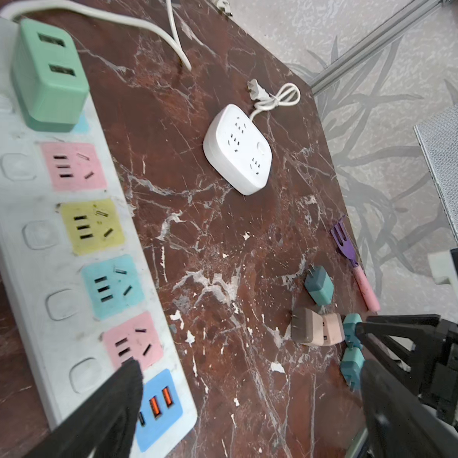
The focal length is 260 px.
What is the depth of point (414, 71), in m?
0.615
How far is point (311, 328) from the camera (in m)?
0.349
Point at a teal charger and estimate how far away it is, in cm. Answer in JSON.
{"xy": [317, 283], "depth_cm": 40.0}
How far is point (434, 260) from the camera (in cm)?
25.8
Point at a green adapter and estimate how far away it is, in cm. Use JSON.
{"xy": [47, 73], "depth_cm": 14.3}
